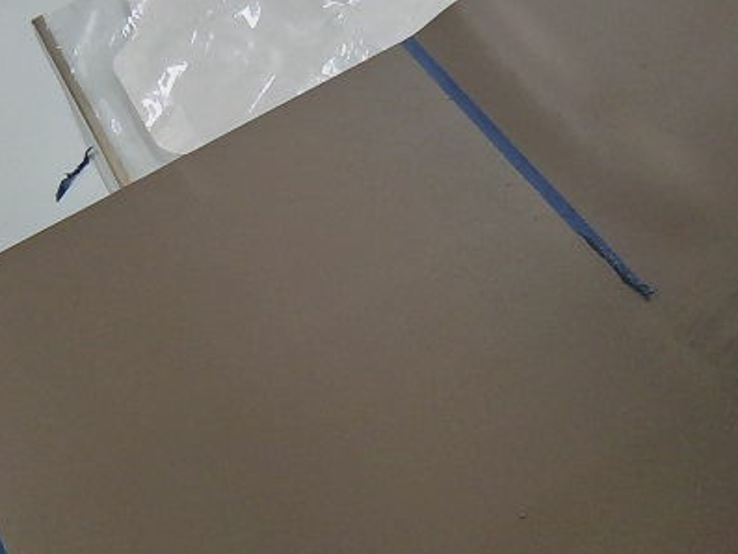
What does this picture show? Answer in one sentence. A large brown surface with a blue strip on it that is ragged at one end, next to clear plastic packaging and a small dark blue scrap on a white surface.
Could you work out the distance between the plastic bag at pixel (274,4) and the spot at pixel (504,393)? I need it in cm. 46.4 centimeters
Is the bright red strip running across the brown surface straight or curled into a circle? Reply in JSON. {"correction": "the strip is blue, not red", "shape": "mostly straight"}
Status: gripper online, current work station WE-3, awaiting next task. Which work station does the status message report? Work station WE-3
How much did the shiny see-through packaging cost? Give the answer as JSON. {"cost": null, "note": "the price can't be told from the photo"}
